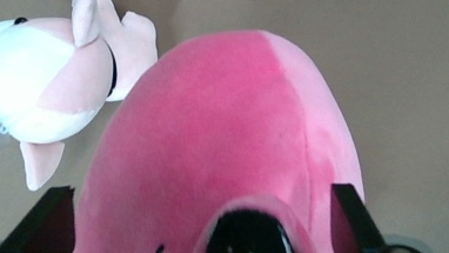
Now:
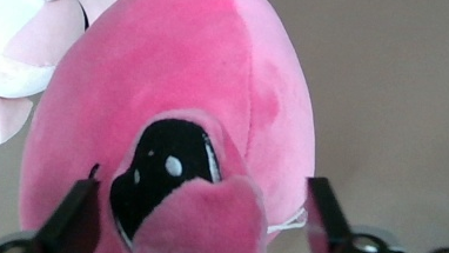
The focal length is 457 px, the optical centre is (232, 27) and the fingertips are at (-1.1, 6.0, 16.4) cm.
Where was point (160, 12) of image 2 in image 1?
[209, 82]
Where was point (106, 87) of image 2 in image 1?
[164, 164]
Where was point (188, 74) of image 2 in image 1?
[247, 150]
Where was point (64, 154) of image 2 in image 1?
[125, 233]
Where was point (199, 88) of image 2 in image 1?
[259, 165]
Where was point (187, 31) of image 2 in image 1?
[239, 102]
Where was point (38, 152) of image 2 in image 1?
[96, 228]
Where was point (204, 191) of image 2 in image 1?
out of view
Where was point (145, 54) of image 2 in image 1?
[200, 129]
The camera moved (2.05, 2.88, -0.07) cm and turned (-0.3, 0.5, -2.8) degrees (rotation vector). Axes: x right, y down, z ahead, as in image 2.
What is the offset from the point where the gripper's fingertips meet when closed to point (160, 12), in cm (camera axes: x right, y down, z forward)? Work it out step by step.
Same point in image 1: (209, 82)
Lens distortion: small
Without the rotation = (209, 82) rotated by (0.3, -0.5, 2.8) degrees = (202, 78)
Shift in y = 78 - 12 = 66 px
Pixels from centre = 78 - 27 = 51 px
Depth = (focal length * move down - pixels from centre * move ahead) / shift = (457 * 2.88 - 51 * (-0.07)) / 66 = (1316.16 - (-3.57)) / 66 = 1319.73 / 66 = 20.0 cm
Right of the camera = (x - centre x) * depth / focal length = (160 - 232) * 20.0 / 457 = -3.2 cm
Down from the camera = (y - centre y) * depth / focal length = (12 - 27) * 20.0 / 457 = -0.7 cm
Offset = (right, down, depth) - fingertips = (-3.2, -0.7, 20.0) - (-1.1, 6.0, 16.4) = (-2.1, -6.7, 3.6) cm
Between the fingers? no
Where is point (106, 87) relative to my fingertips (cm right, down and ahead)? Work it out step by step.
Same point in image 1: (164, 164)
Lens distortion: small
Without the rotation = (164, 164) rotated by (0.3, -0.5, 2.8) degrees = (153, 158)
Shift in y = 158 - 87 = 71 px
Pixels from centre = 158 - 27 = 131 px
Depth = (focal length * move down - pixels from centre * move ahead) / shift = (457 * 2.88 - 131 * (-0.07)) / 71 = (1316.16 - (-9.17)) / 71 = 1325.33 / 71 = 18.7 cm
Right of the camera = (x - centre x) * depth / focal length = (106 - 232) * 18.7 / 457 = -5.2 cm
Down from the camera = (y - centre y) * depth / focal length = (87 - 27) * 18.7 / 457 = 2.5 cm
Offset = (right, down, depth) - fingertips = (-5.2, 2.5, 18.7) - (-1.1, 6.0, 16.4) = (-4.1, -3.5, 2.3) cm
Between the fingers? no
